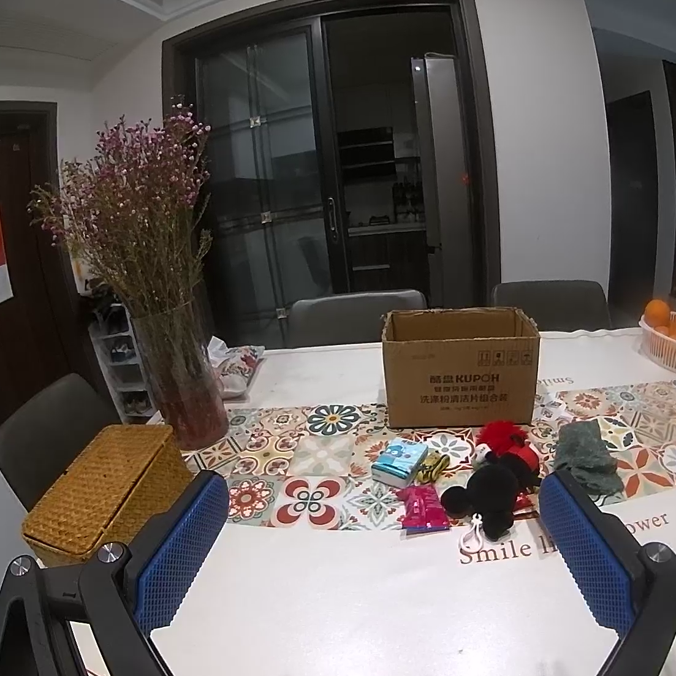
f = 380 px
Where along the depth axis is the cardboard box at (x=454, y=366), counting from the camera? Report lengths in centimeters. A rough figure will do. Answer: approximately 54 cm
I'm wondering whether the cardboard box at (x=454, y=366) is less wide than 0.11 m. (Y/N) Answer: N
